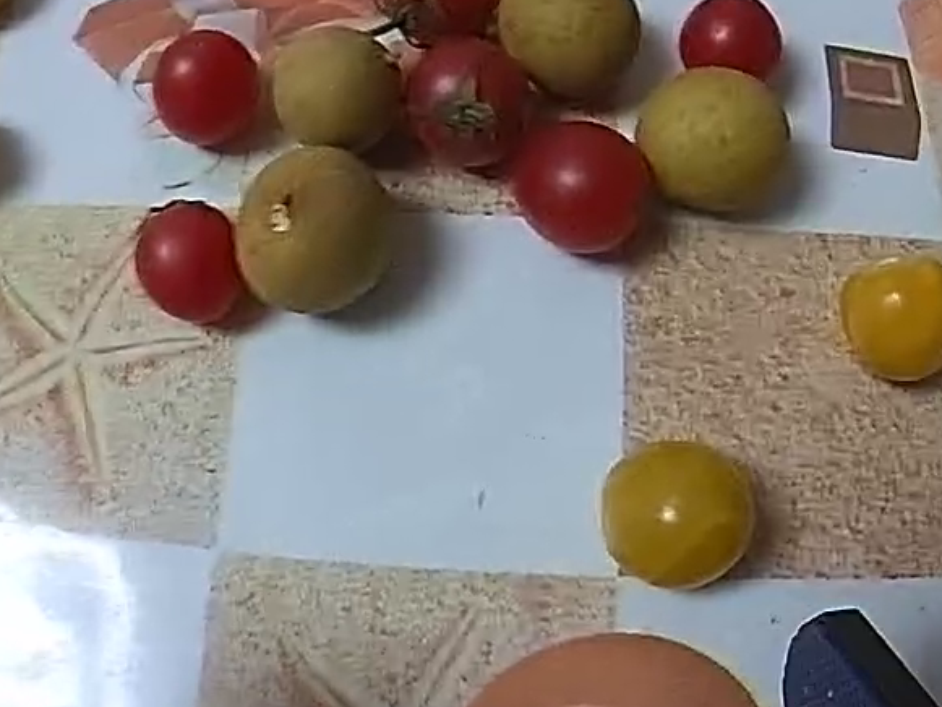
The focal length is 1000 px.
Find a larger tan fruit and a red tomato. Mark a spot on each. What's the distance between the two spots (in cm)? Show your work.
Larger tan fruit: at (313, 222), depth ≈ 15.6 cm
Red tomato: at (582, 179), depth ≈ 16.1 cm
Offset across the image ≈ 4.5 cm
Depth offset = 16.1 - 15.6 = 0.5 cm
Distance = √(offset across the image² + depth offset²) = √(4.5² + 0.5²) = 4.5 cm
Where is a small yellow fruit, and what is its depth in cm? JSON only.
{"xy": [899, 310], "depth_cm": 14.7}
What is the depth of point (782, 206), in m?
0.174
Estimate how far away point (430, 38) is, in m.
0.185
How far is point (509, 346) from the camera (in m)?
0.170
